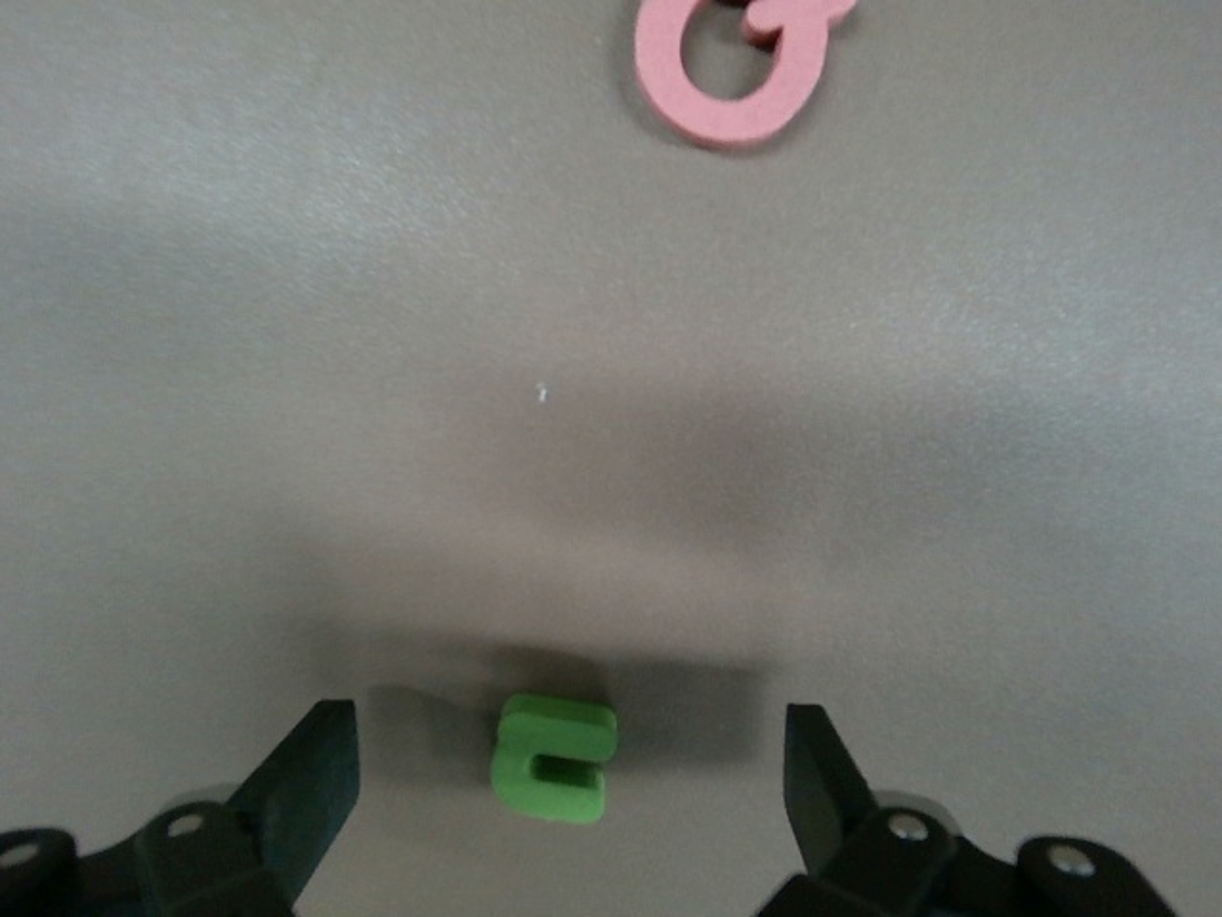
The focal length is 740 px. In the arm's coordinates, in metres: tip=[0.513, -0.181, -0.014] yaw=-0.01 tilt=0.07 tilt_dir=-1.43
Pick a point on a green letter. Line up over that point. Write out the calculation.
Green letter: pixel (556, 755)
Going straight down, the gripper lands at: (570, 746)
Gap right in the image ≈ -0.002 m
Gap up in the image ≈ 0.006 m
Image right, in the arm's axes = (cos(yaw), sin(yaw)) = (cos(-0.01), sin(-0.01)) = (1.000, -0.010)
Image up, in the arm's axes = (-sin(yaw), cos(yaw)) = (0.010, 1.000)
Move = gap right × image right + gap up × image up = -0.002 × (1.000, -0.010) + 0.006 × (0.010, 1.000) = (-0.002, 0.006) m
Goal = tip + move = (0.513, -0.181) + (-0.002, 0.006) = (0.511, -0.175) m
Length of the move = √((-0.002)² + 0.006²) = 0.006 m
Lined up already (within 0.02 m)? 0.006 < 0.02, so yes
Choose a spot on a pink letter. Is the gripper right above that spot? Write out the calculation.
Pink letter: pixel (736, 67)
Going straight down, the gripper lands at: (570, 746)
Gap right in the image ≈ 0.036 m
Gap up in the image ≈ 0.137 m
Image right, in the arm's axes = (cos(yaw), sin(yaw)) = (cos(-0.01), sin(-0.01)) = (1.000, -0.010)
Image up, in the arm's axes = (-sin(yaw), cos(yaw)) = (0.010, 1.000)
Move = gap right × image right + gap up × image up = 0.036 × (1.000, -0.010) + 0.137 × (0.010, 1.000) = (0.037, 0.137) m
Goal = tip + move = (0.513, -0.181) + (0.037, 0.137) = (0.550, -0.044) m
Length of the move = √(0.037² + 0.137²) = 0.142 m
Lined up (within 0.02 m)? 0.142 ≥ 0.02, so no
